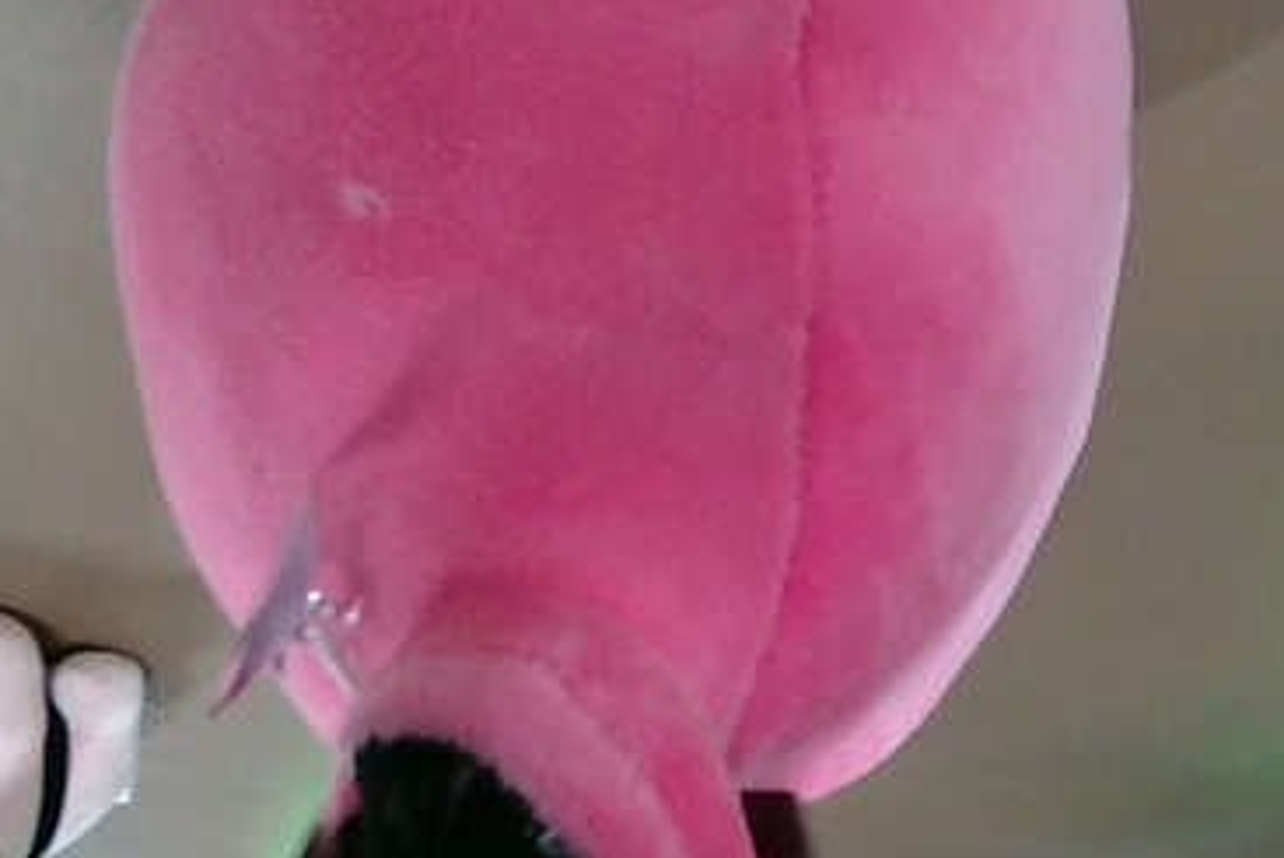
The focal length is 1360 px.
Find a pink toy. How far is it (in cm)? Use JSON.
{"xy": [624, 113], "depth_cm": 13.4}
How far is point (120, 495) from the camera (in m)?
0.434
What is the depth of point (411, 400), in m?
0.140
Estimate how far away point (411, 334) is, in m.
0.140
